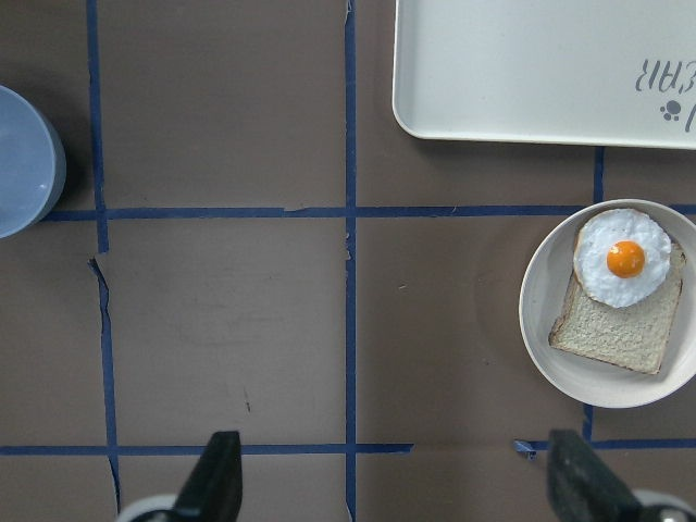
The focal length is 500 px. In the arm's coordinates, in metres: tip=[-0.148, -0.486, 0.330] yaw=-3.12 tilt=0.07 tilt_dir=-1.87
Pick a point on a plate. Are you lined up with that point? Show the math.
Plate: pixel (539, 315)
Spot straight below the gripper: (359, 304)
Error right in the image: about 0.175 m
Error up in the image: about -0.013 m
Image right, in the arm's axes = (cos(yaw), sin(yaw)) = (cos(-3.12), sin(-3.12)) = (-1.000, -0.022)
Image up, in the arm's axes = (-sin(yaw), cos(yaw)) = (0.022, -1.000)
Move = error right * image right + error up * image up = 0.175 * (-1.000, -0.022) + (-0.013) * (0.022, -1.000) = (-0.175, 0.009) m
Target = tip + move = (-0.148, -0.486) + (-0.175, 0.009) = (-0.323, -0.477) m
Distance to move = sqrt((-0.175)^2 + 0.009^2) = 0.175 m
Lined up (within 0.02 m)? 0.175 >= 0.02, so no
